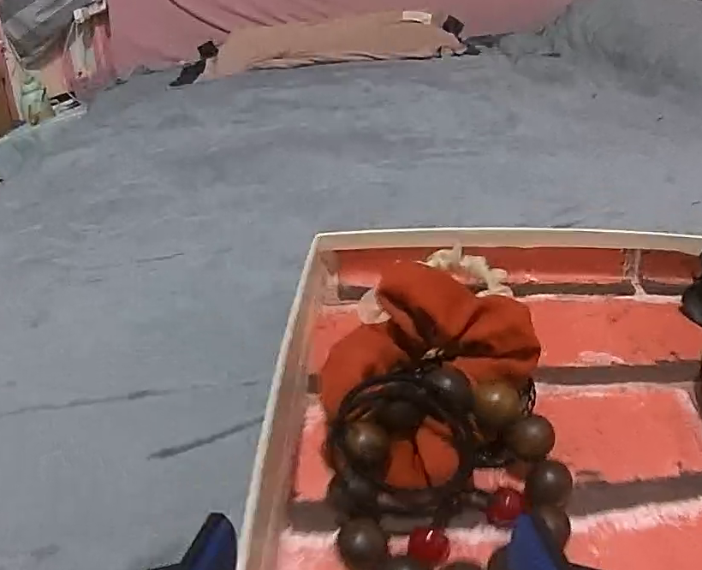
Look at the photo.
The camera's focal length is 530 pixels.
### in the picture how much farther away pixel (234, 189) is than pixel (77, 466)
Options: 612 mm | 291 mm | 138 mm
291 mm

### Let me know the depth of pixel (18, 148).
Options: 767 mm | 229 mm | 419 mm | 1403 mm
1403 mm

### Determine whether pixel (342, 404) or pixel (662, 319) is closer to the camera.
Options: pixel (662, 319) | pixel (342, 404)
pixel (342, 404)

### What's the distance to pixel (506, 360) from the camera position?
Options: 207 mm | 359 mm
207 mm

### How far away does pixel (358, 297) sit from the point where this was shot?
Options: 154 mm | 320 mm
320 mm

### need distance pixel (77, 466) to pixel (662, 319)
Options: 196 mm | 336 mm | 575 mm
336 mm

